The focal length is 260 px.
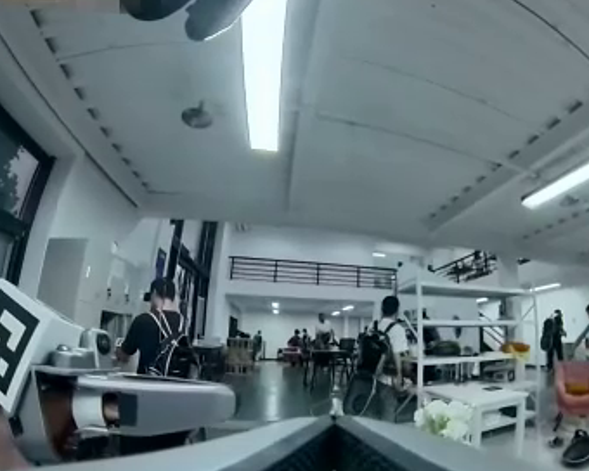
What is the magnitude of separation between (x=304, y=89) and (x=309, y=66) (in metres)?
0.173

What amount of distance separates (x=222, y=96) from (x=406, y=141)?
1.521m

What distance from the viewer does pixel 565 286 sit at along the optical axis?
345.4 cm

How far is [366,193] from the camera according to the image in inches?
117.60

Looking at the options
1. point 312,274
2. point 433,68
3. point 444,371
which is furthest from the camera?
point 312,274

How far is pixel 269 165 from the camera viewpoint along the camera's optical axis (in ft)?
8.883

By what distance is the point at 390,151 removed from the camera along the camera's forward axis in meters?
2.300

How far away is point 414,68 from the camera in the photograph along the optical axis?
1.511 metres

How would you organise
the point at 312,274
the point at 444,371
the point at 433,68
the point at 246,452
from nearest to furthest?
the point at 246,452, the point at 433,68, the point at 444,371, the point at 312,274

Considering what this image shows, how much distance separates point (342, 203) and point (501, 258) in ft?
8.818

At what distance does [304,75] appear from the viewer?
156.7 centimetres

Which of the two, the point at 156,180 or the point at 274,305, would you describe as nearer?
the point at 156,180

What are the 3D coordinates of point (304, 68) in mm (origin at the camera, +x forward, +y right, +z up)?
(1556, 29, 1045)

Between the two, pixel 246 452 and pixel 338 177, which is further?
pixel 338 177

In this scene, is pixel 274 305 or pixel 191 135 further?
pixel 274 305

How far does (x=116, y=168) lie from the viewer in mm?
2609

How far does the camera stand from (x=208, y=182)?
3062 millimetres

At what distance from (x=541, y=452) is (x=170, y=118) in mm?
4718

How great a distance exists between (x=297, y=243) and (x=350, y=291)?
4.230 ft

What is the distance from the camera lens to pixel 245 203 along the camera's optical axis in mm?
3317

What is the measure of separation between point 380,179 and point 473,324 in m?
2.006

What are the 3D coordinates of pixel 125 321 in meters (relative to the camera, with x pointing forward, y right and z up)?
(2.214, -1.613, -0.729)

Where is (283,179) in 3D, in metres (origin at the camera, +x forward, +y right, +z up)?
(2.899, -0.127, 0.613)
